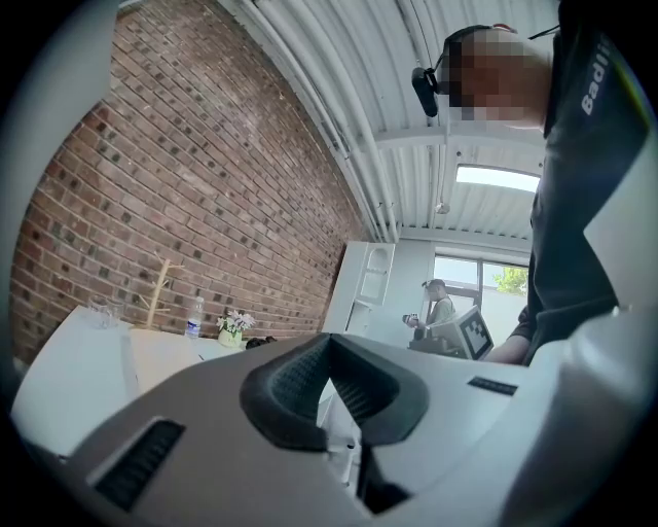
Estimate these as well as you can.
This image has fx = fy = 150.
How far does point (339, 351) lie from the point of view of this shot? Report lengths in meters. It's roughly 0.093 m from the lens.
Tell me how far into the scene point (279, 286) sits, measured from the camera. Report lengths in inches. It's roughly 43.4 in from the lens.
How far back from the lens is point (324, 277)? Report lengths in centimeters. Maybe 160.5 cm.
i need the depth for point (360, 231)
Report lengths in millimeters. Around 2291 mm.
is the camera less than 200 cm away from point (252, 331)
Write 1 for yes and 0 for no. 1
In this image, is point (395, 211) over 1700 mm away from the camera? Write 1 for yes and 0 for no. 1
